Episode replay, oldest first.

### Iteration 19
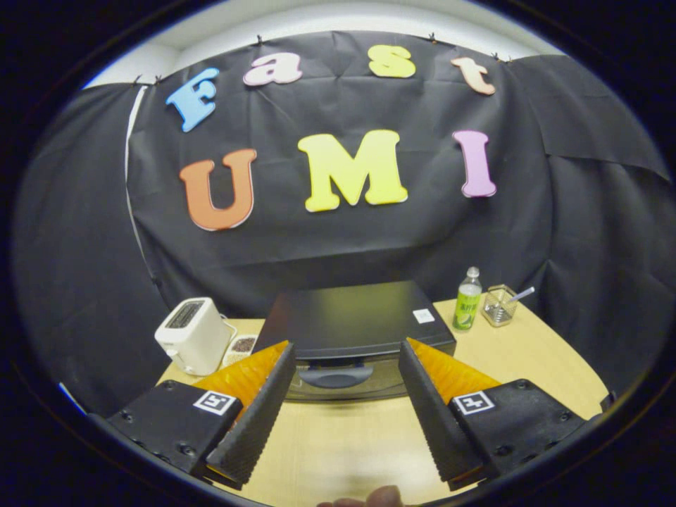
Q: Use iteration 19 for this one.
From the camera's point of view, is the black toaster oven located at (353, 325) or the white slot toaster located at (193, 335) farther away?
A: the white slot toaster
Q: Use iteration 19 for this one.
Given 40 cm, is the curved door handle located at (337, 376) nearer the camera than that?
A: yes

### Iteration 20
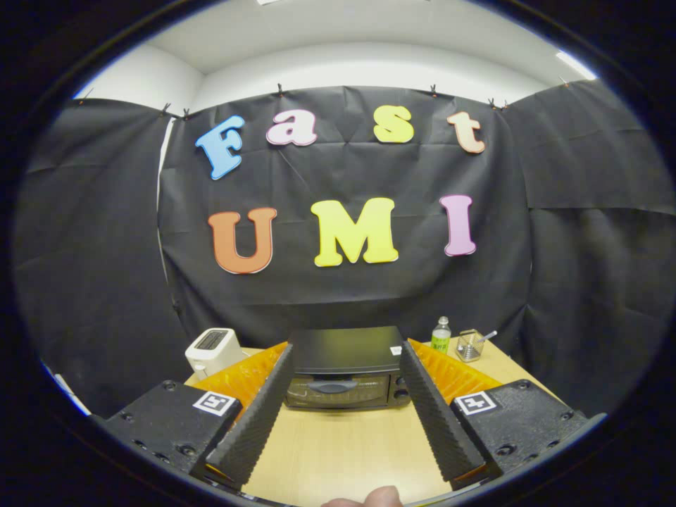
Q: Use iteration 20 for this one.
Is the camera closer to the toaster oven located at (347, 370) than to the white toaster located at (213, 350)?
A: yes
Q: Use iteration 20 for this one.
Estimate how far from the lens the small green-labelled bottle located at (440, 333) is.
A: about 60.6 cm
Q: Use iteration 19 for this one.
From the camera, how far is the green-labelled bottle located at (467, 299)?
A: about 47.6 cm
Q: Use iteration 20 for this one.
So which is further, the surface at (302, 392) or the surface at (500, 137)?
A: the surface at (500, 137)
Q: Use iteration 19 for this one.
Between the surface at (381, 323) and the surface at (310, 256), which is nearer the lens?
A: the surface at (381, 323)
